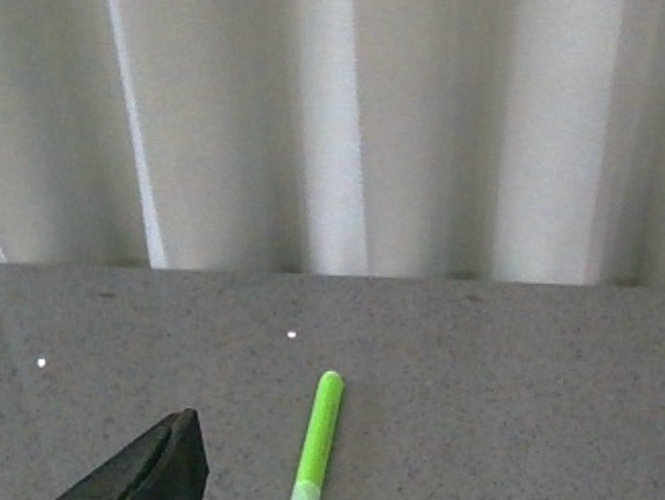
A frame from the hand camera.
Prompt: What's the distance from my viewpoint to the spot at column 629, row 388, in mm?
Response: 525 millimeters

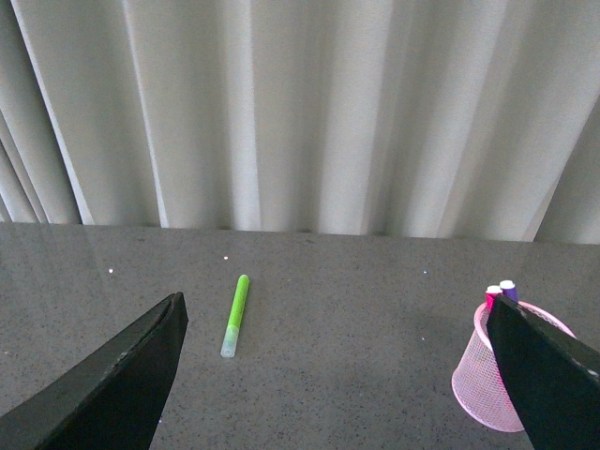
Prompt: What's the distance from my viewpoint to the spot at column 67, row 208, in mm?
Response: 645 millimeters

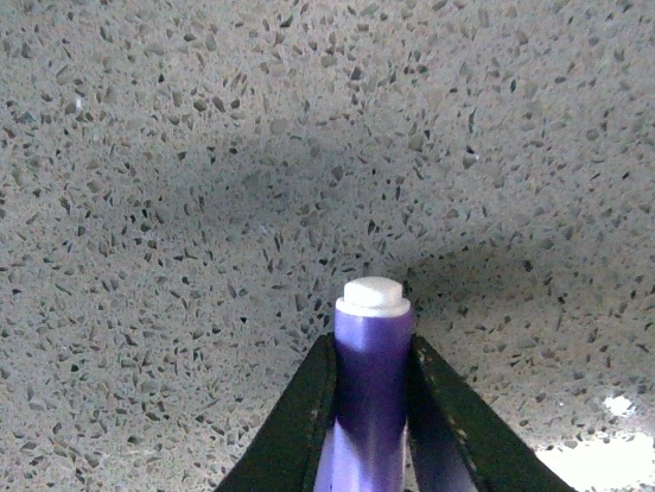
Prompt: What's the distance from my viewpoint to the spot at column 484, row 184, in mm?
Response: 102 millimeters

